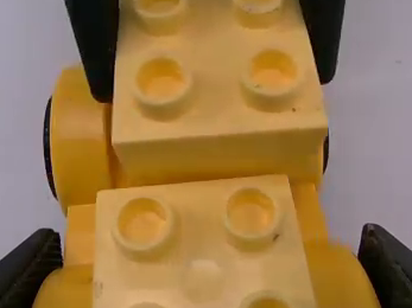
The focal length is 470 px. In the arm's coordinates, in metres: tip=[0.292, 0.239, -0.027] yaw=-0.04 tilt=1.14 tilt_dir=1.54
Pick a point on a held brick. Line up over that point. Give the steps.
Held brick: at (218, 68)
Going straight down, the gripper lands at: (208, 254)
Offset right in the picture ≈ 0.002 m
Offset up in the picture ≈ 0.019 m
Picture right, in the arm's axes = (cos(yaw), sin(yaw)) = (cos(-0.04), sin(-0.04)) = (0.999, -0.040)
Picture up, in the arm's axes = (-sin(yaw), cos(yaw)) = (0.040, 0.999)
Move = offset right * picture right + offset up * picture up = 0.002 * (0.999, -0.040) + 0.019 * (0.040, 0.999) = (0.003, 0.019) m
New position = tip + move = (0.292, 0.239) + (0.003, 0.019) = (0.295, 0.258) m
Length of the move = sqrt(0.003^2 + 0.019^2) = 0.019 m
Lined up already (within 0.02 m)? 0.019 < 0.02, so yes
